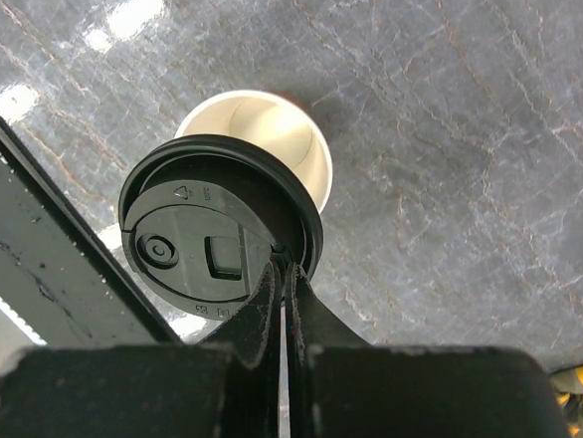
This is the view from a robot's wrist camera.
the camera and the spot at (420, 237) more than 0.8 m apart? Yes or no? no
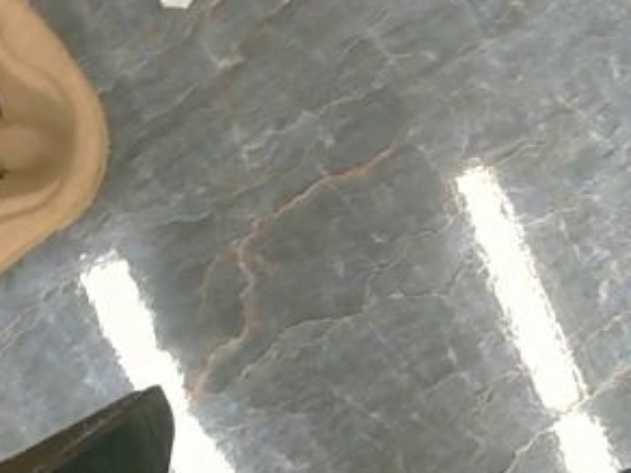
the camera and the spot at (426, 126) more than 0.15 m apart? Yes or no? yes
